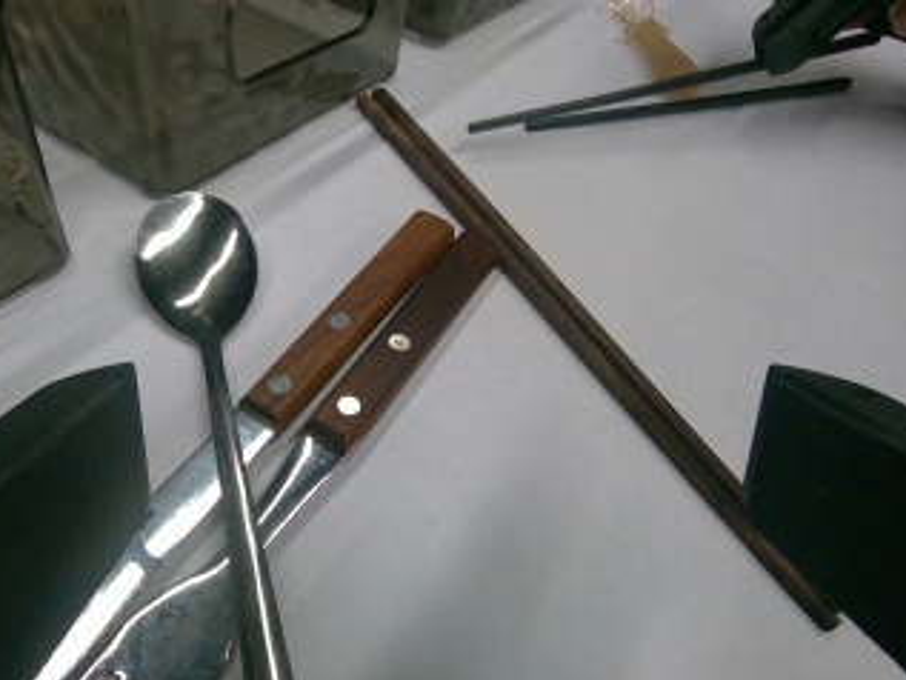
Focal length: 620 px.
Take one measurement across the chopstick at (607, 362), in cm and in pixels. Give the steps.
True span ≈ 24.4 cm
Edge pixels: (372, 97), (837, 620)
Span in pixels = √((837 − 372)² + (620 − 97)²) = 700 px
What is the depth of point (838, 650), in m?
0.14
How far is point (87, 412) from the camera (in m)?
0.07
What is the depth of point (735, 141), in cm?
31.0
